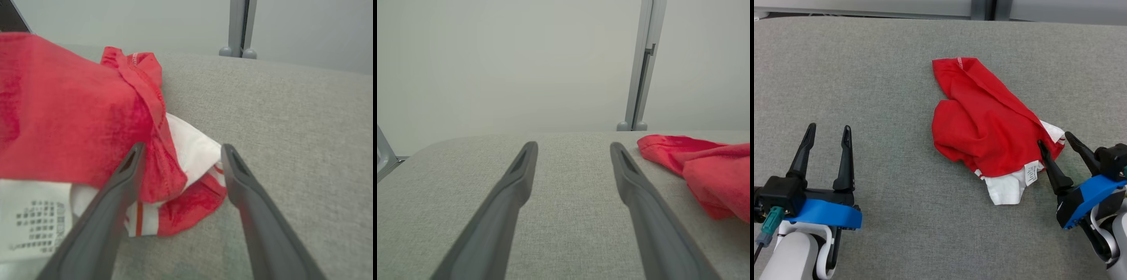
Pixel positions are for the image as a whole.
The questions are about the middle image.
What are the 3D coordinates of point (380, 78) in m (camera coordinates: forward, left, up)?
(0.692, 0.656, 0.218)

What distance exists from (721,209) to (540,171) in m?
0.227

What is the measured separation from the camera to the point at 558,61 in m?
0.601

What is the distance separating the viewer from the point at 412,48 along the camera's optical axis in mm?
623

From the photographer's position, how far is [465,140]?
1.343 ft

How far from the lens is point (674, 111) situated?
65.5cm

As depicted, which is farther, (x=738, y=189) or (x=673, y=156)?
(x=673, y=156)

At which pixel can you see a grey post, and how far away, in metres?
[642,78], 0.615 metres

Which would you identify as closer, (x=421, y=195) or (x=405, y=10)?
(x=421, y=195)

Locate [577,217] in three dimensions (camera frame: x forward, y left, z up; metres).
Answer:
(0.216, -0.016, -0.087)

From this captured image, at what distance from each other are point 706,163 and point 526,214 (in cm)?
20.7

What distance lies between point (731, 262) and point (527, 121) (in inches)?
26.31

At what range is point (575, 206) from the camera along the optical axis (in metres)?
0.228

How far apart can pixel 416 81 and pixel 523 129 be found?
0.403 meters

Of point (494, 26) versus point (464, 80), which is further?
point (464, 80)

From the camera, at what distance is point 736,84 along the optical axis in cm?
57.7

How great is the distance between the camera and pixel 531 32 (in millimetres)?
565

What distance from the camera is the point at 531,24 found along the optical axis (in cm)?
55.2
